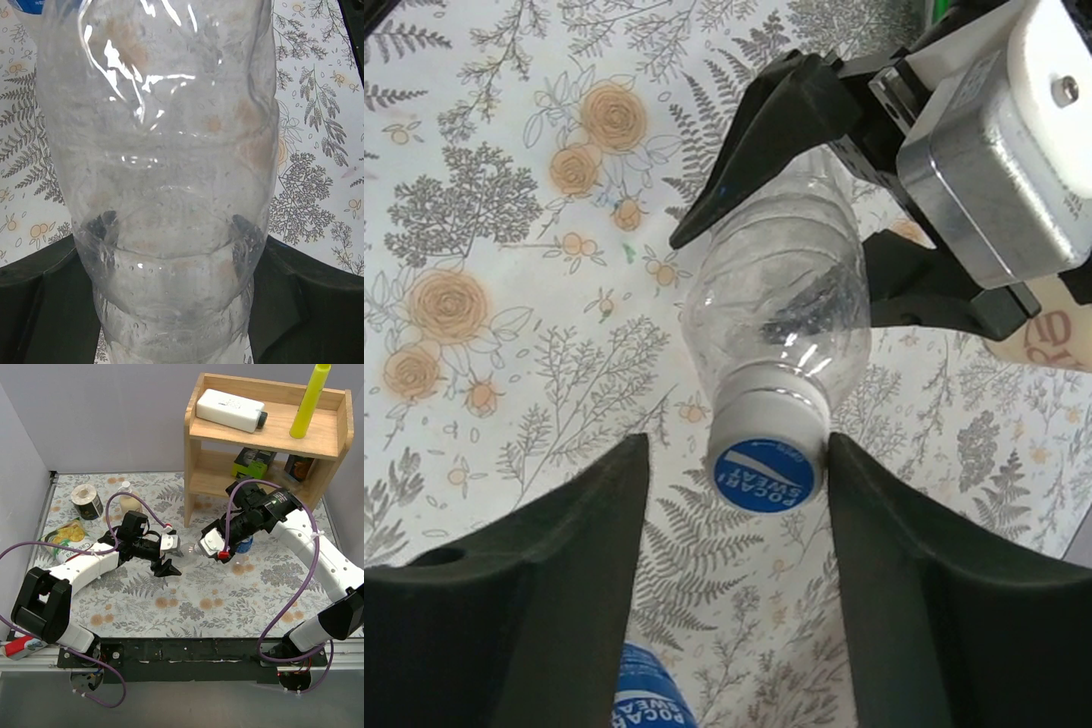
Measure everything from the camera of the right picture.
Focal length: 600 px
Gripper aimed at the bottle near x=780, y=311, within 1 inch? (Y/N) Answer: Y.
